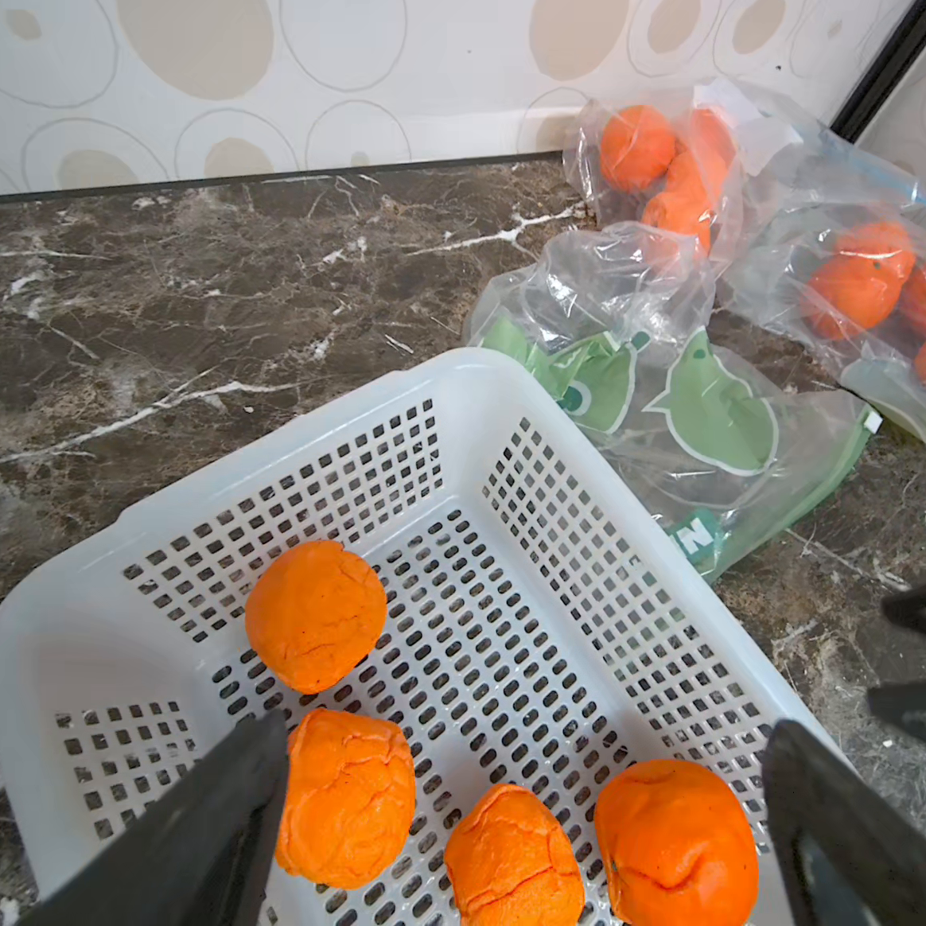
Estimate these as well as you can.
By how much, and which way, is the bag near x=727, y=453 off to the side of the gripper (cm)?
For the bag near x=727, y=453: 13.4 centimeters right.

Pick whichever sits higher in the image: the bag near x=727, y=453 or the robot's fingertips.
The bag near x=727, y=453 is higher in the image.

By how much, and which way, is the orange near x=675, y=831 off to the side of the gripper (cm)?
For the orange near x=675, y=831: 7.3 centimeters right.

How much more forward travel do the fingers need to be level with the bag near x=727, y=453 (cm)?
24.1 centimeters from the fingertips.

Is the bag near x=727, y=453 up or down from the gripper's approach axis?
It's down in the gripper's frame.

